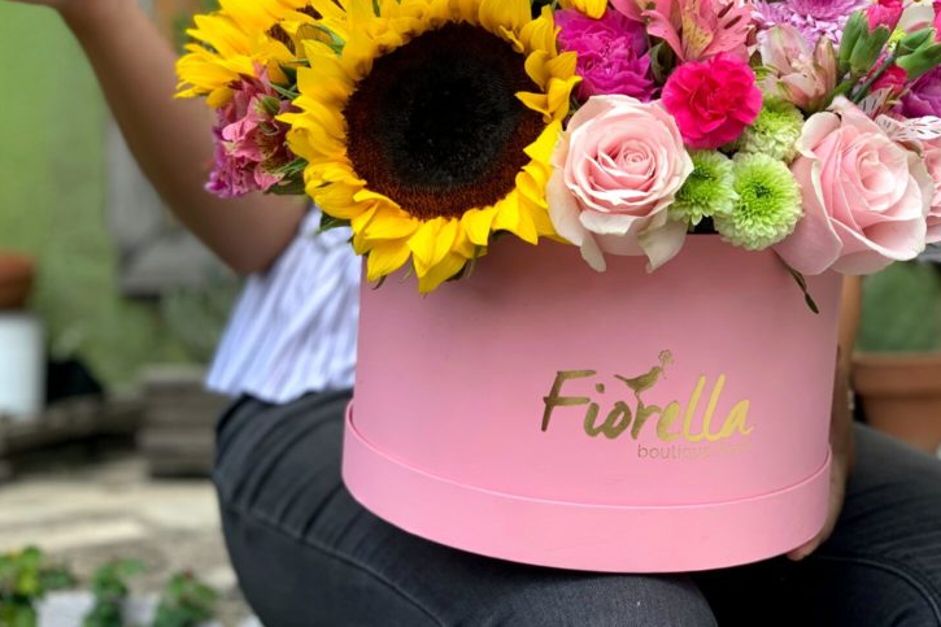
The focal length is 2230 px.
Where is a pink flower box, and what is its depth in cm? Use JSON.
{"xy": [598, 410], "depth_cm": 114.5}
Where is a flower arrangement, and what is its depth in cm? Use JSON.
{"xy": [611, 70], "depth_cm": 112.9}
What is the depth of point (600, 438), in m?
1.15
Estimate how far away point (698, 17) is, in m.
1.12
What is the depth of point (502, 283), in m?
1.15
